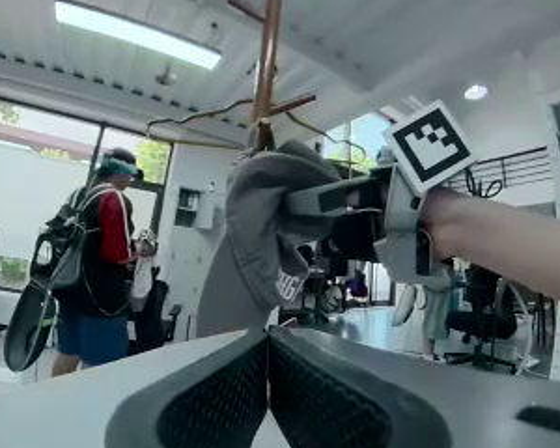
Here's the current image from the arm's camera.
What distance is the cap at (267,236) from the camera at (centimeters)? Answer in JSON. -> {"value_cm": 29.4}
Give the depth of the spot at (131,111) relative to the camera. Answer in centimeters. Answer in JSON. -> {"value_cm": 295.5}
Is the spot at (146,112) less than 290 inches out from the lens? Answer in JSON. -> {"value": true}
